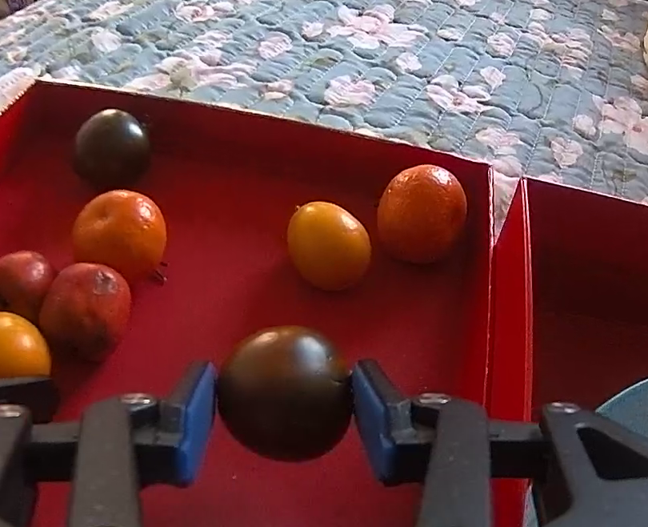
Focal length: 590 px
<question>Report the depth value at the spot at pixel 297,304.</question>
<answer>9 in</answer>
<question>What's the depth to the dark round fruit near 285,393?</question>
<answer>5 in</answer>
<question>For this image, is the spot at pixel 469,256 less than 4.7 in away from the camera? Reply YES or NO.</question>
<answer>NO</answer>
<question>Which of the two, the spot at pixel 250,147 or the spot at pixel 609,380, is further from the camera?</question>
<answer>the spot at pixel 250,147</answer>
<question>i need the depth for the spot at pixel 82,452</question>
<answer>3 in</answer>
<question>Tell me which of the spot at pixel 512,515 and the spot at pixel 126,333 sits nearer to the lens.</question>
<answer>the spot at pixel 512,515</answer>
